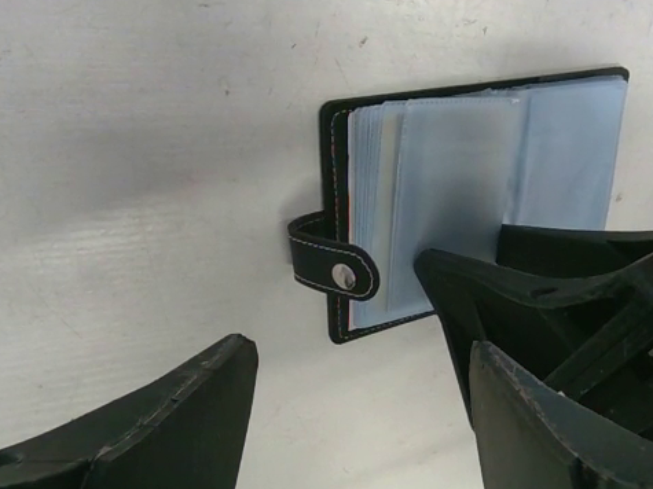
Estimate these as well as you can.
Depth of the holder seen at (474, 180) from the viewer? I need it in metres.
0.248 metres
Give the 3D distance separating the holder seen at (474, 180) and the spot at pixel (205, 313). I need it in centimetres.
12.2 centimetres
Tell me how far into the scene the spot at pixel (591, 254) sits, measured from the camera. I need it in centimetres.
22.0 centimetres
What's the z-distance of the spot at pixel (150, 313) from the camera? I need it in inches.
8.6 inches
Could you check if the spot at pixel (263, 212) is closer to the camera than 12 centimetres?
No
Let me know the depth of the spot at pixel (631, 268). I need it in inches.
5.9 inches
